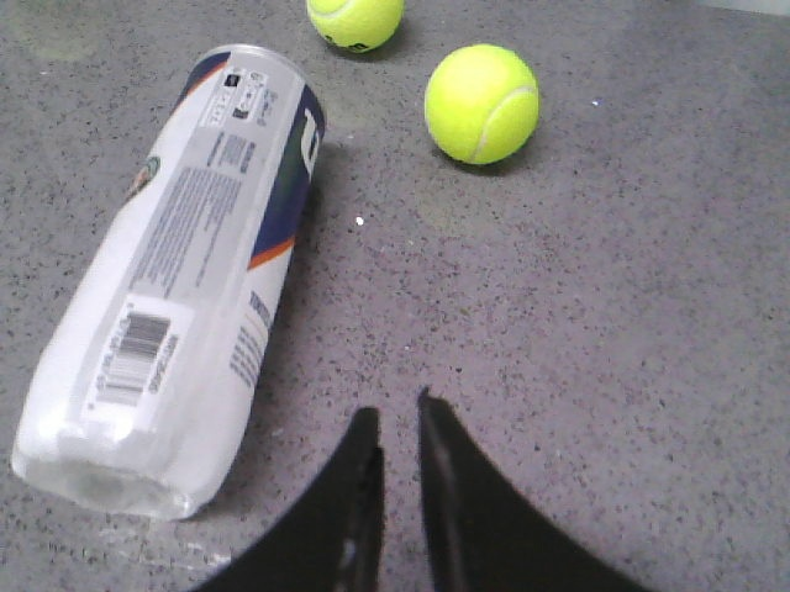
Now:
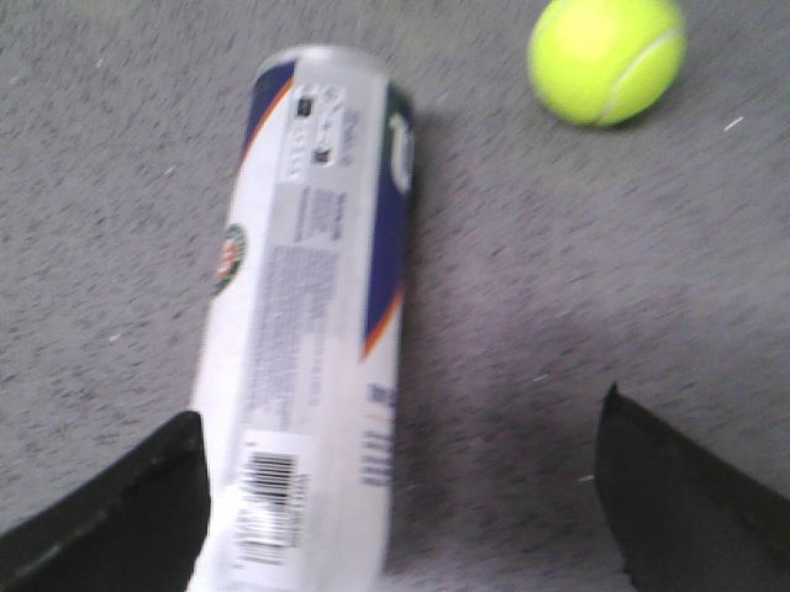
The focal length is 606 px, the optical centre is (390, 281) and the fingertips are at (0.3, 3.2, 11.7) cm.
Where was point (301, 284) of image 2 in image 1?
[203, 196]
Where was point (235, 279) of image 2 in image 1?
[142, 191]
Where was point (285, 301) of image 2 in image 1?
[186, 206]
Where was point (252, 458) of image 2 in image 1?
[129, 315]
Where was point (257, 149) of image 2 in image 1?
[185, 105]
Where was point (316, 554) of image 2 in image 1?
[173, 405]
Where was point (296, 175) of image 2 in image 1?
[215, 122]
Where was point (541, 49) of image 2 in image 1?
[432, 90]
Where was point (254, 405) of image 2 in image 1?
[141, 276]
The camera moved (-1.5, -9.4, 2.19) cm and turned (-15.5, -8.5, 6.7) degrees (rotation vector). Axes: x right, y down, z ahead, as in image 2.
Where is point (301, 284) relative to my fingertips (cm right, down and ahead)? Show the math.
In image 1: (203, 196)
Lens distortion: small
Corrected for the turn = (203, 196) rotated by (15.5, 8.5, -6.7) degrees = (270, 43)
Parallax in y = 43 − 284 = -241 px
Pixels from centre = 43 − 281 = -238 px
Depth = (focal length × move down − pixels from centre × move ahead) ÷ parallax = (606 × (-9.4) − (-238) × 2.19) ÷ (-241) = (-5696.4 − (-521.22)) ÷ (-241) = -5175.18 ÷ (-241) = 21.5 cm
Right of the camera = (x − centre x) × depth ÷ focal length = (301 − 390) × 21.5 ÷ 606 = -3.2 cm
Down from the camera = (y − centre y) × depth ÷ focal length = (284 − 281) × 21.5 ÷ 606 = 0.1 cm
Offset = (right, down, depth) − fingertips = (-3.2, 0.1, 21.5) − (0.3, 3.2, 11.7) = (-3.5, -3.1, 9.8) cm
If I closed now, would that point be between the fingertips? no
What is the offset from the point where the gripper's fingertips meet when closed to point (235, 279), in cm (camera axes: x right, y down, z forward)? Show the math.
In image 1: (142, 191)
Lens distortion: small
Corrected for the turn = (142, 191) rotated by (15.5, 8.5, -6.7) degrees = (210, 48)
Parallax in y = 48 − 279 = -231 px
Pixels from centre = 48 − 281 = -233 px
Depth = (focal length × move down − pixels from centre × move ahead) ÷ parallax = (606 × (-9.4) − (-233) × 2.19) ÷ (-231) = (-5696.4 − (-510.27)) ÷ (-231) = -5186.13 ÷ (-231) = 22.5 cm
Right of the camera = (x − centre x) × depth ÷ focal length = (235 − 390) × 22.5 ÷ 606 = -5.8 cm
Down from the camera = (y − centre y) × depth ÷ focal length = (279 − 281) × 22.5 ÷ 606 = -0.1 cm
Offset = (right, down, depth) − fingertips = (-5.8, -0.1, 22.5) − (0.3, 3.2, 11.7) = (-6.1, -3.3, 10.8) cm
If I closed now, would that point be between the fingertips? no
